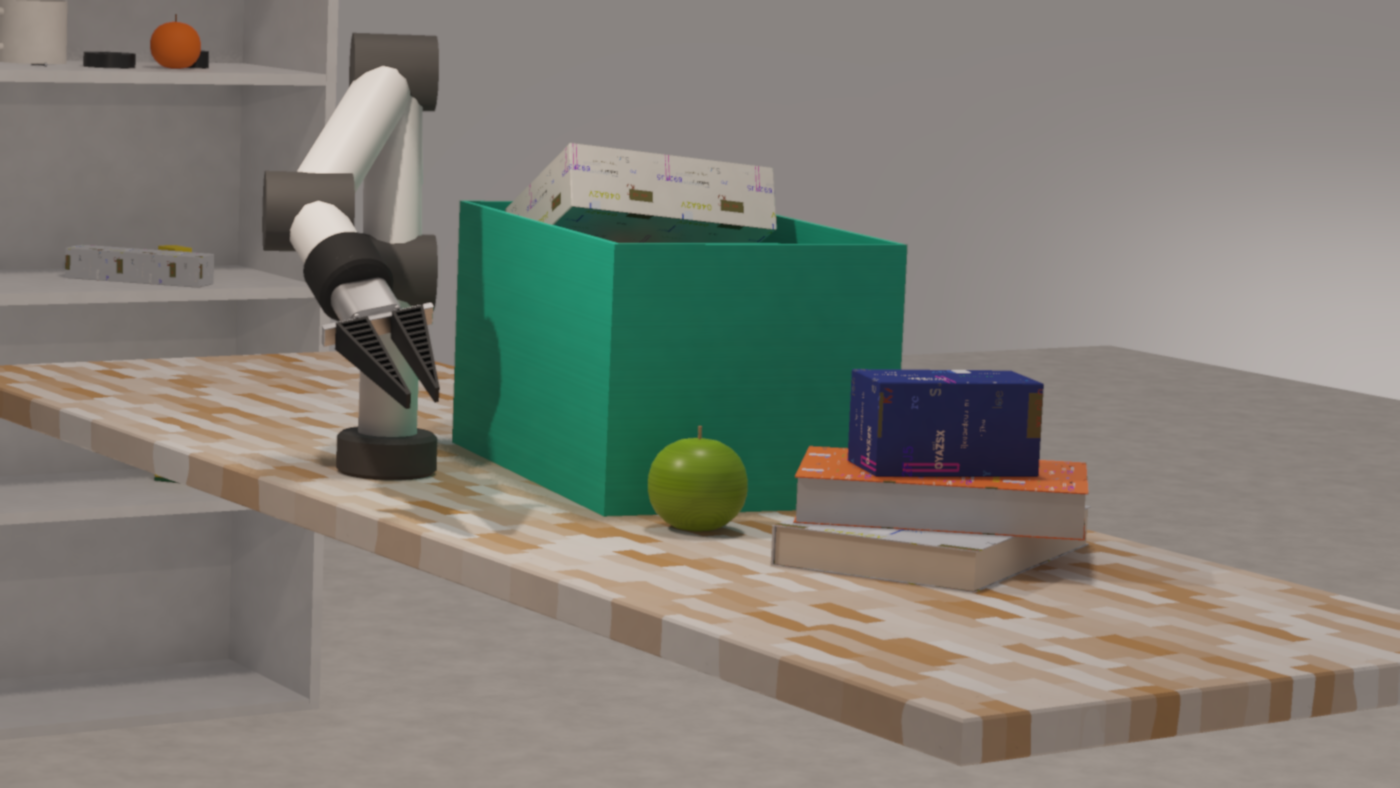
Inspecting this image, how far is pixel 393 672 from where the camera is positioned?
4792mm

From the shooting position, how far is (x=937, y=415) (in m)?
2.494

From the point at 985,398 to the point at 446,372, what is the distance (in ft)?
3.515

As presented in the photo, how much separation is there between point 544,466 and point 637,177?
269 millimetres

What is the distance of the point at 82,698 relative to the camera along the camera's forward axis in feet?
14.736

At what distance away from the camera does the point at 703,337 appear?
8.736 feet

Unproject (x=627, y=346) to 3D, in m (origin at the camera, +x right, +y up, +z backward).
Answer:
(-0.058, 0.038, -2.638)

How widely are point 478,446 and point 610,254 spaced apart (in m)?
0.362

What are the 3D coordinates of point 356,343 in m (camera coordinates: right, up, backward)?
(-0.264, 0.039, -2.542)

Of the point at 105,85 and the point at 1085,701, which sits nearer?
the point at 1085,701

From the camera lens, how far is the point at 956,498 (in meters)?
2.469

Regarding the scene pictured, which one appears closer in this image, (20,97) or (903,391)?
(903,391)

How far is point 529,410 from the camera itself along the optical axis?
9.209 feet

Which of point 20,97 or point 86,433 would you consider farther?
point 20,97

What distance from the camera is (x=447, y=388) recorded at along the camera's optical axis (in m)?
3.340

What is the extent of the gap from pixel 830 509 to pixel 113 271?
2140 millimetres

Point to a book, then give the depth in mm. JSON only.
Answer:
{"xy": [943, 499], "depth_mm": 2470}

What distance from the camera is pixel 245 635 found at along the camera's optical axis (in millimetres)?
4716
